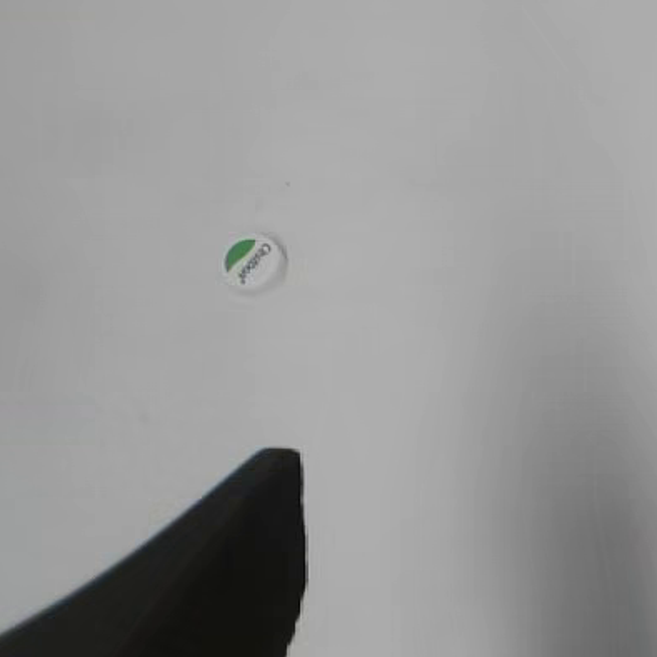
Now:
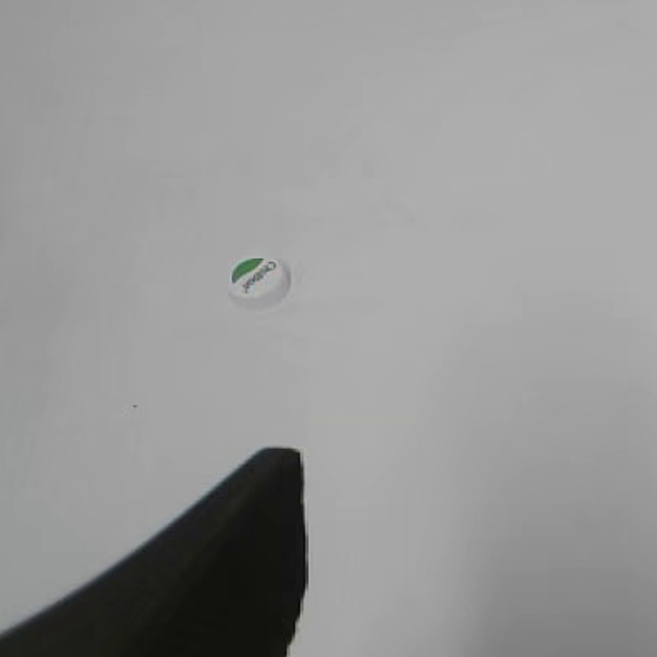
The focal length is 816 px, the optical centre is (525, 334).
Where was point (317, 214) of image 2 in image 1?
[307, 178]
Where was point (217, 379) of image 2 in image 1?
[221, 382]
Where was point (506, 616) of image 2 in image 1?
[523, 632]
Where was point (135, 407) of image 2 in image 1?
[142, 416]
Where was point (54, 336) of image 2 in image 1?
[45, 333]
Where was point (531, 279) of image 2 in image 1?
[539, 259]
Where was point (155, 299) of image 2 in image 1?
[145, 287]
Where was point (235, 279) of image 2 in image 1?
[229, 266]
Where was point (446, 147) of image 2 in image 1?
[441, 88]
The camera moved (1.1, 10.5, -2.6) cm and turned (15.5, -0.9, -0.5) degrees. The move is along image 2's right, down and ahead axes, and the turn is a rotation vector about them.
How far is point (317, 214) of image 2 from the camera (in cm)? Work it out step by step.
In image 1: (307, 178)
Lens distortion: small
Corrected for the turn = (307, 178) rotated by (-15.5, 0.9, 0.5) degrees = (324, 399)
Parallax in y = 399 - 214 = 185 px
Pixels from centre = 399 - 334 = 65 px
Depth = (focal length × move down - pixels from centre × move ahead) / parallax = (816 × 10.5 - 65 × (-2.6)) / 185 = (8568 - (-169)) / 185 = 8737 / 185 = 47.2 cm
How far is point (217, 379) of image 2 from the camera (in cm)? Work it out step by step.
In image 1: (221, 382)
Lens distortion: small
Corrected for the turn = (221, 382) rotated by (-15.5, 0.9, 0.5) degrees = (218, 609)
Parallax in y = 609 - 379 = 230 px
Pixels from centre = 609 - 334 = 275 px
Depth = (focal length × move down - pixels from centre × move ahead) / parallax = (816 × 10.5 - 275 × (-2.6)) / 230 = (8568 - (-715)) / 230 = 9283 / 230 = 40.4 cm
